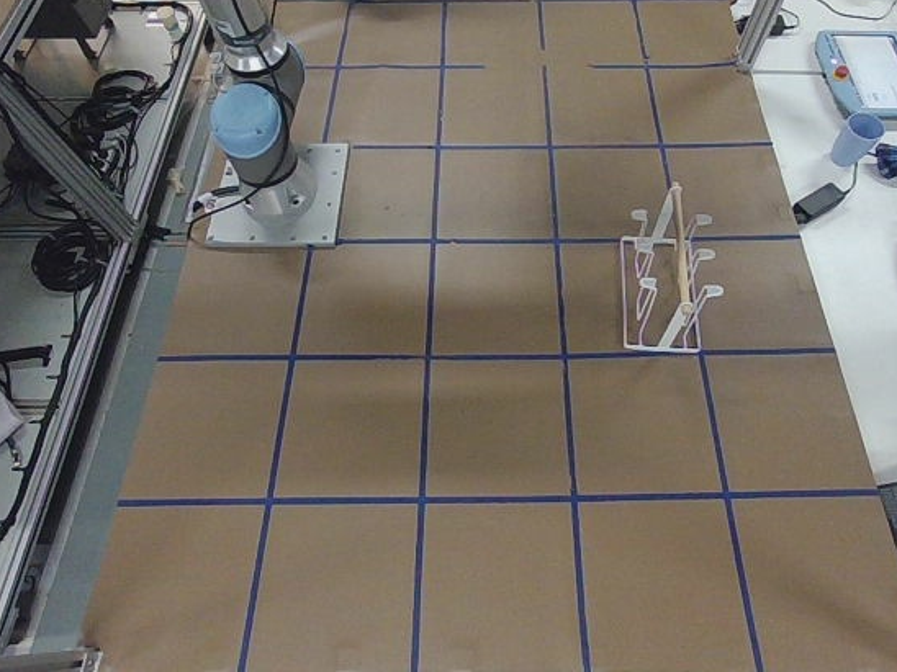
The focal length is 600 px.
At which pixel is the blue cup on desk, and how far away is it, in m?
(863, 129), 1.312 m
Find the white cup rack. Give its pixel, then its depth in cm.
(663, 300), 110.7 cm
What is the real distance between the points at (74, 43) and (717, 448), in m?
2.74
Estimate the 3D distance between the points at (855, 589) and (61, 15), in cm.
283.7
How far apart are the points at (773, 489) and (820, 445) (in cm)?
11.4
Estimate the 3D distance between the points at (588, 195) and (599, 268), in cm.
17.2
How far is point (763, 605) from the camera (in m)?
0.87
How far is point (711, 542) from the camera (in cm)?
90.9
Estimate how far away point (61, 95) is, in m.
2.29
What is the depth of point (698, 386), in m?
1.03
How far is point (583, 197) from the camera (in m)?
1.23
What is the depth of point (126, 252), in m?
1.95
